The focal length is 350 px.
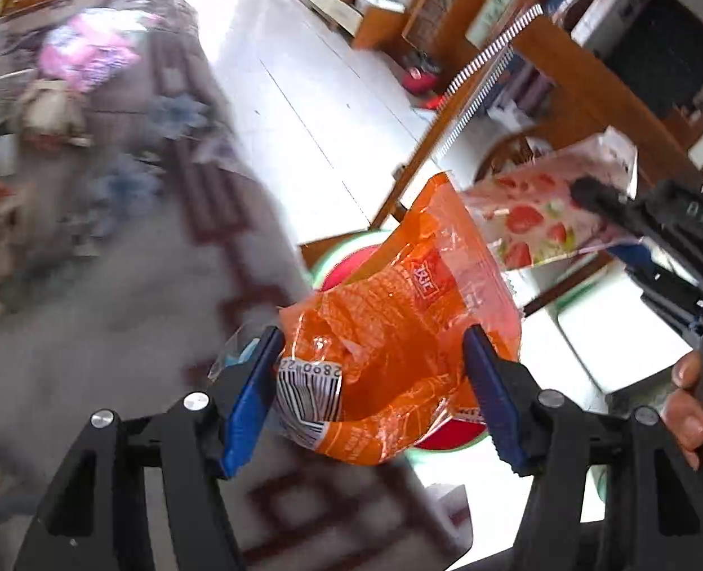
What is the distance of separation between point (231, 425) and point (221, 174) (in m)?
0.208

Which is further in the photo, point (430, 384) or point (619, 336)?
point (619, 336)

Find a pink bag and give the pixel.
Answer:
[85, 48]

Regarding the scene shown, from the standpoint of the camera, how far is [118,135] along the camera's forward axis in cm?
21.6

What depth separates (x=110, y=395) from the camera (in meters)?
0.145

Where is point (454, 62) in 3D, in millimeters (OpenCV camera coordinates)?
(664, -1447, 1849)

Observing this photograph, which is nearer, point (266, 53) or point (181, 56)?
point (181, 56)

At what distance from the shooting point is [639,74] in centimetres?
193.9

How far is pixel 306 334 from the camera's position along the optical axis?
0.116 meters

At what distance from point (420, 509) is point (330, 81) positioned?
2.012 meters

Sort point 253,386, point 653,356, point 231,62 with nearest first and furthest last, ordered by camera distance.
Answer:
point 253,386, point 653,356, point 231,62

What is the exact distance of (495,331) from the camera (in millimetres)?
122

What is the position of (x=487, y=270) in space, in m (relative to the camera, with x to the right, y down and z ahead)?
(0.054, -0.005, 0.131)

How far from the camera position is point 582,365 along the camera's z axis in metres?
1.351

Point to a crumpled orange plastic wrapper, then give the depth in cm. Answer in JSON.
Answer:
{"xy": [400, 340], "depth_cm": 11.8}

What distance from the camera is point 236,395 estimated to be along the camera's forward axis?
0.272ft

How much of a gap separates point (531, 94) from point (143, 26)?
116.55 inches

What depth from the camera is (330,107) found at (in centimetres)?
158.3

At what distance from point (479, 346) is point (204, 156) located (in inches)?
9.29
